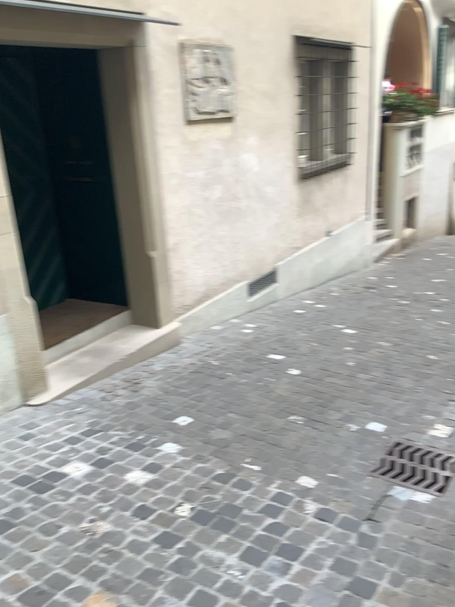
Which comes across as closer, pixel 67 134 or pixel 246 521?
pixel 246 521

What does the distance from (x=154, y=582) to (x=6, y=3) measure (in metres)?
3.17

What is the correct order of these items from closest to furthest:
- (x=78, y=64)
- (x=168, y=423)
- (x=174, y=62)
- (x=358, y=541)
(x=358, y=541)
(x=168, y=423)
(x=78, y=64)
(x=174, y=62)

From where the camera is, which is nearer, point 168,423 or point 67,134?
point 168,423

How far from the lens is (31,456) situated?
3.10 metres

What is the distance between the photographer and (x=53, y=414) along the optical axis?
362 centimetres

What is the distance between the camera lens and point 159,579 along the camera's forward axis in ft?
7.20

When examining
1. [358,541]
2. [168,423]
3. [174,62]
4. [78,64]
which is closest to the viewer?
[358,541]

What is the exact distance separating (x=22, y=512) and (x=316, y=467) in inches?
56.9

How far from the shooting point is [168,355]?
4713 mm

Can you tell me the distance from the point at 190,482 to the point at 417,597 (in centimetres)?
118

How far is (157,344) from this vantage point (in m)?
4.94

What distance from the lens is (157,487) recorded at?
2.84m

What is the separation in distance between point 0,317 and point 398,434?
248 centimetres

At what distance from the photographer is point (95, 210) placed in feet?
15.7

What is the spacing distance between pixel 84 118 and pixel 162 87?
2.31 ft

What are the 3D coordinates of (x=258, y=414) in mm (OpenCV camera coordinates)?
(192, 698, 3710)

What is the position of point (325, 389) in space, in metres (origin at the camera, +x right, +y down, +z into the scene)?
(0.69, 0.60, 4.15)

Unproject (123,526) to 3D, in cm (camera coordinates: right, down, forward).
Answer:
(-44, 95, 252)

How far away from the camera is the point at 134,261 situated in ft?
15.8

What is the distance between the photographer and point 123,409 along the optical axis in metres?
3.73

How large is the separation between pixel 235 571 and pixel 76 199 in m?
3.42
